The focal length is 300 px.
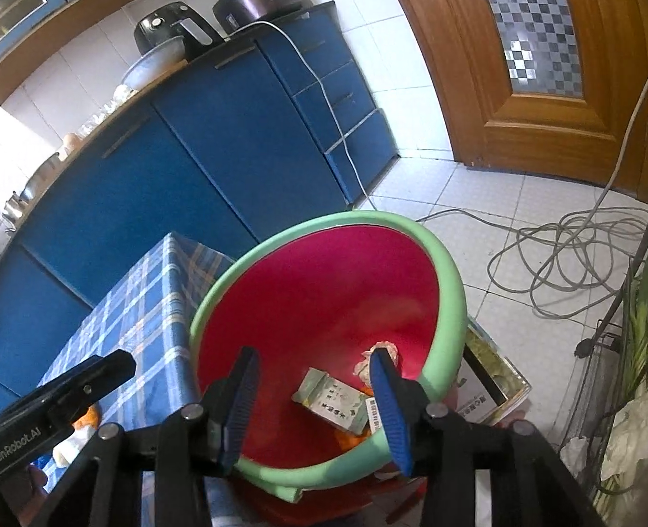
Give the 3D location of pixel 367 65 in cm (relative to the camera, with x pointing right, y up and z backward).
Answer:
(17.7, 78.7, -98.2)

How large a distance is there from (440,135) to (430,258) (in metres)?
1.10

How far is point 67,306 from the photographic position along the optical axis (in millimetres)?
525

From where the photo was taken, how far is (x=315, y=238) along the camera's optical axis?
1.014 ft

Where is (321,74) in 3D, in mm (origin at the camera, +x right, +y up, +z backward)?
(-4, 668, -893)

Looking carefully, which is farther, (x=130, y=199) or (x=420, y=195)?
(x=420, y=195)

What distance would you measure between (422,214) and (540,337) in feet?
1.93

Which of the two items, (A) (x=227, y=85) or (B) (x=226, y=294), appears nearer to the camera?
(B) (x=226, y=294)

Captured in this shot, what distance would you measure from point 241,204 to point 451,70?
801mm

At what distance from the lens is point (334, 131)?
39.51 inches

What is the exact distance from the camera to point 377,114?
1.13 m

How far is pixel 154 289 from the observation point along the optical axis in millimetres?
327

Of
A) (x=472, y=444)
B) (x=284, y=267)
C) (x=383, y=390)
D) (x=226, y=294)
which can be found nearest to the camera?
(x=472, y=444)

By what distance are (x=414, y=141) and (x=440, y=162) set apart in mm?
145

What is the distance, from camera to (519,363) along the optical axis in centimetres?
54.6

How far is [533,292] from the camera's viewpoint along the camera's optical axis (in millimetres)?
631

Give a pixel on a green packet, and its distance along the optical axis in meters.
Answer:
[331,399], 0.354 meters

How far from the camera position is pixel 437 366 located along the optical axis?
14.0 cm
